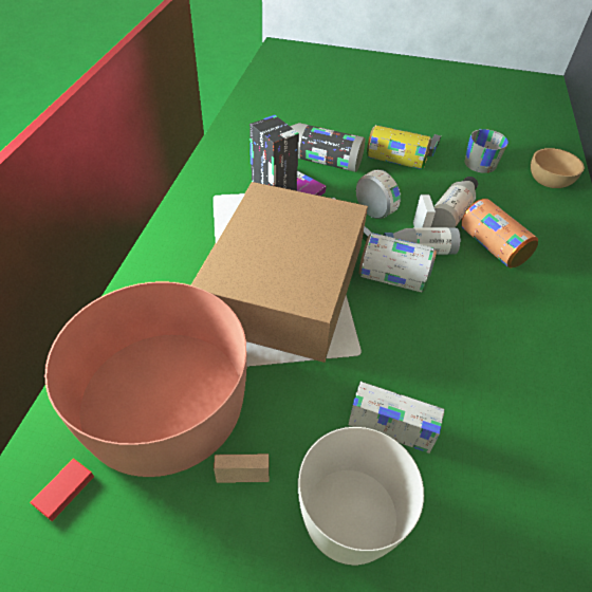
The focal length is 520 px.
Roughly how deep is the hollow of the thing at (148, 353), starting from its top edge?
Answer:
Roughly 4.2 inches
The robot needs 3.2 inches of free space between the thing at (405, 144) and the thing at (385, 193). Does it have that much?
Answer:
Yes
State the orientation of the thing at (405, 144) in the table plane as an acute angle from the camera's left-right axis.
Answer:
Roughly 19 deg
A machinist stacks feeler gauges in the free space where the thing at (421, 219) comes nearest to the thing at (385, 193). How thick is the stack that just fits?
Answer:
Roughly 1.3 inches
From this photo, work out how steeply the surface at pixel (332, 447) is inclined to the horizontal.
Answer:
Roughly 84 deg
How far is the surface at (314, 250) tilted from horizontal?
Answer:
Roughly 0 deg
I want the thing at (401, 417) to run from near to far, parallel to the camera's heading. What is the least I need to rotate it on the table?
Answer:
Roughly 72 deg
